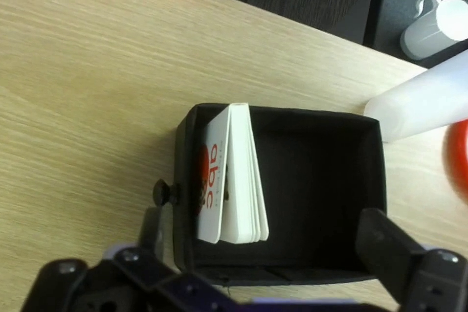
Input: Report the depth value at the black box. [centimeters]
Output: 36.0 centimeters
Input: Actual length of the book, please. [centimeters]
Output: 8.7 centimeters
Input: In three-dimensional space, how far apart are the book at (x=232, y=221) and the black box at (x=319, y=147)? [centimeters]
Output: 17.2 centimeters
Input: How far into the scene is the book, counting from the camera? [centimeters]
Output: 23.3 centimeters
